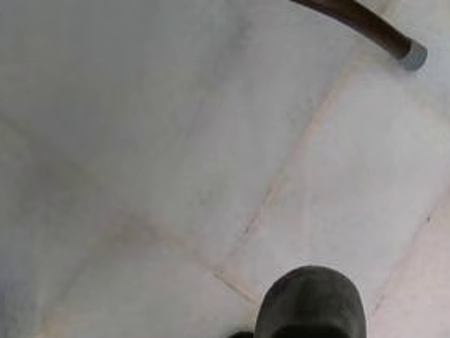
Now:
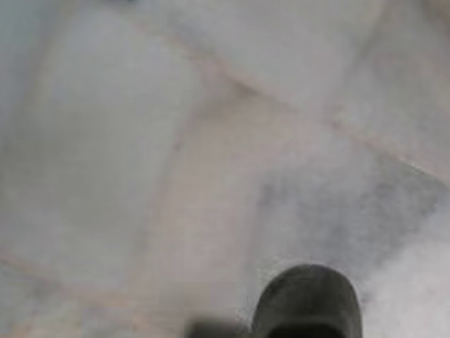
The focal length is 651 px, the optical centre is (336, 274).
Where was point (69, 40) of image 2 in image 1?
[344, 97]
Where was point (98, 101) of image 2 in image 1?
[360, 160]
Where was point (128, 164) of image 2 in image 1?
[378, 225]
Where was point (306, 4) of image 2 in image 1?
out of view
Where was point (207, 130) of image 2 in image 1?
out of view
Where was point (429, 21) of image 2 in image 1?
out of view
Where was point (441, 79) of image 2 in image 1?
out of view
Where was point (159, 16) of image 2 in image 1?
[432, 90]
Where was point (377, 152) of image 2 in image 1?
out of view
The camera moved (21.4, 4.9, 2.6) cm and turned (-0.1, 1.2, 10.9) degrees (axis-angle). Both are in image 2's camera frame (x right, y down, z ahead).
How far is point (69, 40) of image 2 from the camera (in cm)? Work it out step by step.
In image 1: (344, 97)
Lens distortion: small
Without the rotation = (344, 97) rotated by (0.1, -1.2, -10.9) degrees = (297, 99)
Parallax in x = 297 - 69 = 228 px
Pixels from centre = 297 - 336 = -39 px
Depth = (focal length * move right - pixels from centre * move ahead) / parallax = (651 * 21.4 - (-39) * 2.6) / 228 = (13931.4 - (-101.4)) / 228 = 14032.8 / 228 = 61.5 cm
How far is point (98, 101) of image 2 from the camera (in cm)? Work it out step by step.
In image 1: (360, 160)
Lens distortion: small
Without the rotation = (360, 160) rotated by (0.1, -1.2, -10.9) degrees = (324, 158)
Parallax in x = 324 - 98 = 226 px
Pixels from centre = 324 - 336 = -12 px
Depth = (focal length * move right - pixels from centre * move ahead) / parallax = (651 * 21.4 - (-12) * 2.6) / 226 = (13931.4 - (-31.2)) / 226 = 13962.6 / 226 = 61.8 cm
